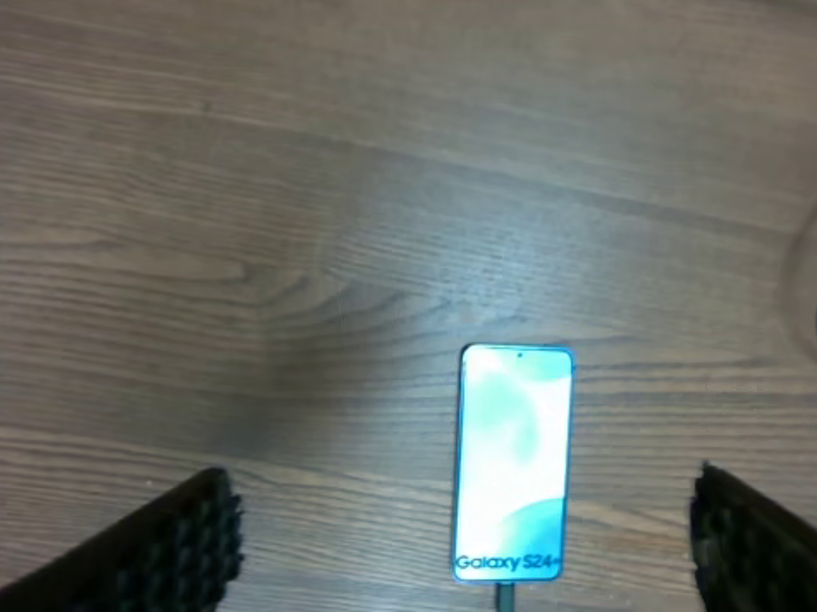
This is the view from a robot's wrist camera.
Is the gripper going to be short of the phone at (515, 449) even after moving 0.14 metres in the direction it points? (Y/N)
Y.
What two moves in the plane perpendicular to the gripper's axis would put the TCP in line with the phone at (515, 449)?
Right by 0.044 metres; down by 0.177 metres.
